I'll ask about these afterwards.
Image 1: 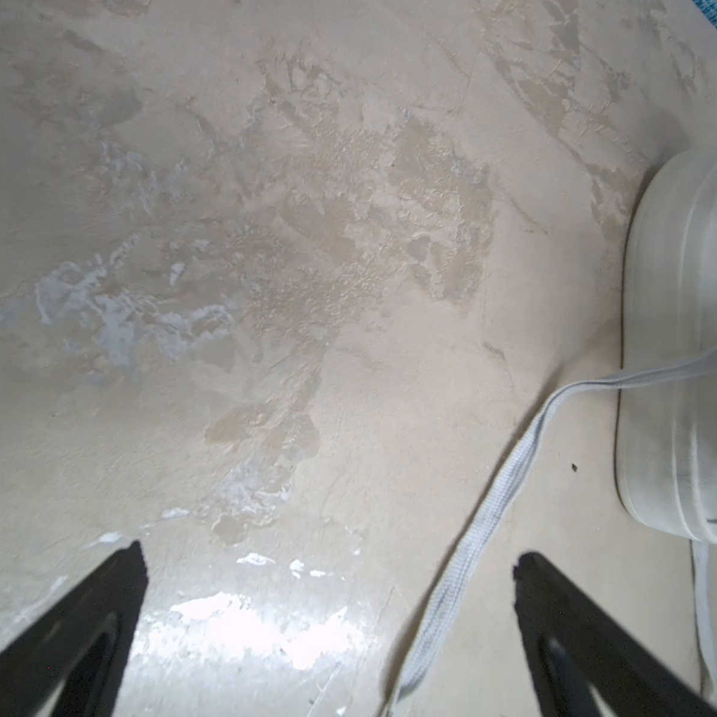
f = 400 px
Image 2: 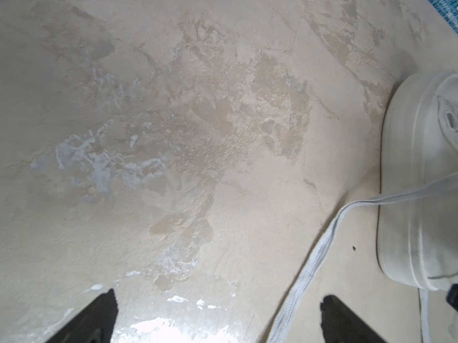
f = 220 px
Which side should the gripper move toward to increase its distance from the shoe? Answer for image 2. Left
